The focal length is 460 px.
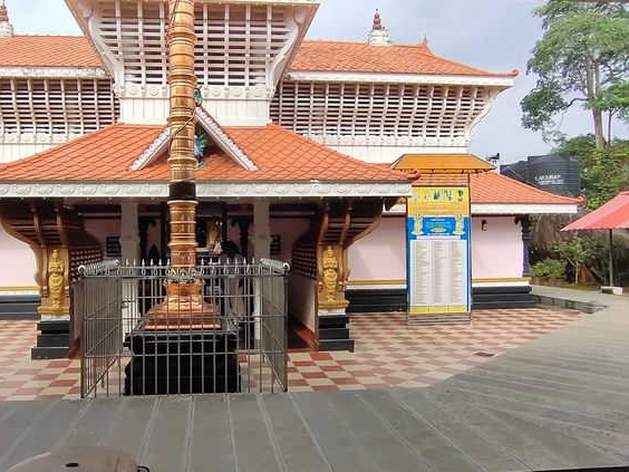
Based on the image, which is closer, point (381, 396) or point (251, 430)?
point (251, 430)

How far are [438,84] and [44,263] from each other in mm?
8444

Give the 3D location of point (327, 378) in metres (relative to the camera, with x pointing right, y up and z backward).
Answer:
(0.11, -1.60, -5.30)

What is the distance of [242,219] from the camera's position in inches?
320

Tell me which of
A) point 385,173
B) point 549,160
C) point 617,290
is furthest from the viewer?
point 549,160

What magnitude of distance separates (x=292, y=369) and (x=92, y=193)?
3.15 meters

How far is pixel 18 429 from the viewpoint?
276cm

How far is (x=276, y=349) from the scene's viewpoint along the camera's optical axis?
431cm

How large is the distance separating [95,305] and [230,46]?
195 inches

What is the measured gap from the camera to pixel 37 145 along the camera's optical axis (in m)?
8.63

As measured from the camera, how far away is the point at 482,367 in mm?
5038

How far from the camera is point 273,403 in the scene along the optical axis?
345cm

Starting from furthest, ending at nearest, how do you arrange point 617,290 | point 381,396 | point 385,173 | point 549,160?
point 549,160 > point 617,290 > point 385,173 > point 381,396

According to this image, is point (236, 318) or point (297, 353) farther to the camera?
point (297, 353)

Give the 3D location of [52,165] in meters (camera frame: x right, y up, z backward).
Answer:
(-3.23, 0.87, -5.28)

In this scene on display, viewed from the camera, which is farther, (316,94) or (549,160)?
(549,160)

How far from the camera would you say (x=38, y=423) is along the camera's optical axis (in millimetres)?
2860

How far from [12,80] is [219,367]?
25.3ft

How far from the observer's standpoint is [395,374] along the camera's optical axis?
5.60 meters

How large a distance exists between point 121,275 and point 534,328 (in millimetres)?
7339

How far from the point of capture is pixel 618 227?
9274 mm

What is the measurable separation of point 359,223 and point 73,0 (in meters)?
5.05

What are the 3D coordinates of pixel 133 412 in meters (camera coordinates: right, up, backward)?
(-1.29, -1.25, -3.12)
